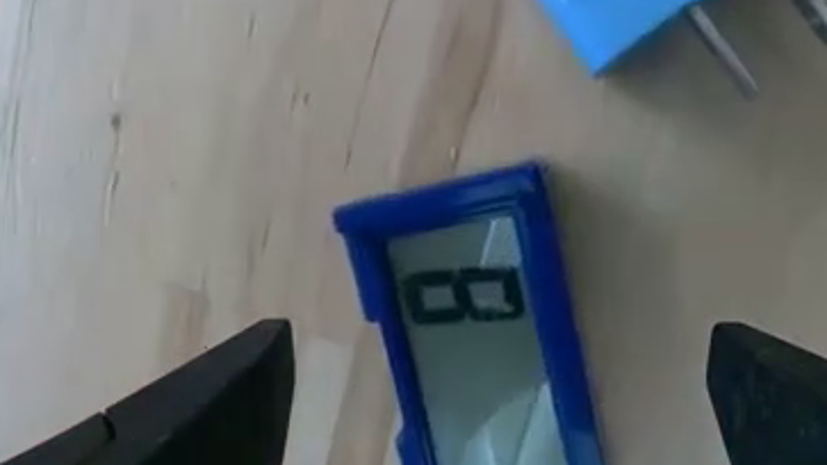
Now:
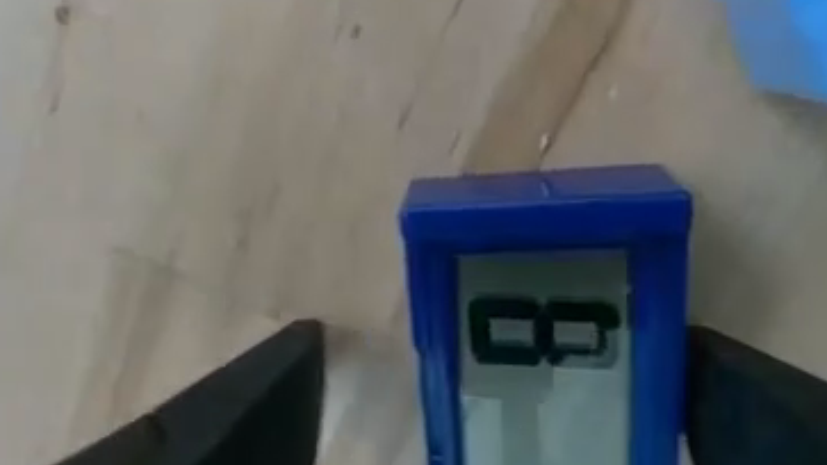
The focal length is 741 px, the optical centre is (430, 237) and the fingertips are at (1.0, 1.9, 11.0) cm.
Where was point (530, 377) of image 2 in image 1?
[461, 333]
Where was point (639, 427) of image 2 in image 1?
[550, 366]
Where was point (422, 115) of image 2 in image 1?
[360, 152]
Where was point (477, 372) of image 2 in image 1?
[419, 334]
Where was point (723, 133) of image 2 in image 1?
[586, 123]
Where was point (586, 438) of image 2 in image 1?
[517, 382]
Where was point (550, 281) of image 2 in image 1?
[459, 254]
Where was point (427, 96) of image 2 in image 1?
[361, 138]
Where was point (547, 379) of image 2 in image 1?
[474, 333]
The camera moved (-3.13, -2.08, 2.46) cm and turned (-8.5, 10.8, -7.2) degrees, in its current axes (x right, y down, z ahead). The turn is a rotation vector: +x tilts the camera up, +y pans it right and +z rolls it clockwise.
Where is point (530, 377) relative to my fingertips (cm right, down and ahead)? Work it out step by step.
In image 1: (461, 333)
Lens distortion: small
With the camera's turn undone = (461, 333) rotated by (8.5, -10.8, 7.2) degrees = (316, 217)
Parallax in x = 316 - 530 = -214 px
Pixels from centre = 316 - 430 = -114 px
Depth = (focal length × move right - pixels from centre × move ahead) / parallax = (741 × (-3.13) - (-114) × 2.46) / (-214) = (-2319.33 - (-280.44)) / (-214) = -2038.89 / (-214) = 9.5 cm
Right of the camera = (x - centre x) × depth / focal length = (530 - 430) × 9.5 / 741 = 1.3 cm
Down from the camera = (y - centre y) × depth / focal length = (377 - 237) × 9.5 / 741 = 1.8 cm
Offset = (right, down, depth) - fingertips = (1.3, 1.8, 9.5) - (1.0, 1.9, 11.0) = (0.3, -0.1, -1.5) cm
Between the fingers? yes
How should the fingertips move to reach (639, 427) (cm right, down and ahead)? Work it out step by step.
In image 1: (550, 366)
Lens distortion: small
With the camera's turn undone = (550, 366) rotated by (8.5, -10.8, 7.2) degrees = (399, 259)
Parallax in x = 399 - 639 = -240 px
Pixels from centre = 399 - 430 = -31 px
Depth = (focal length × move right - pixels from centre × move ahead) / parallax = (741 × (-3.13) - (-31) × 2.46) / (-240) = (-2319.33 - (-76.26)) / (-240) = -2243.07 / (-240) = 9.3 cm
Right of the camera = (x - centre x) × depth / focal length = (639 - 430) × 9.3 / 741 = 2.6 cm
Down from the camera = (y - centre y) × depth / focal length = (427 - 237) × 9.3 / 741 = 2.4 cm
Offset = (right, down, depth) - fingertips = (2.6, 2.4, 9.3) - (1.0, 1.9, 11.0) = (1.6, 0.5, -1.7) cm
Between the fingers? yes
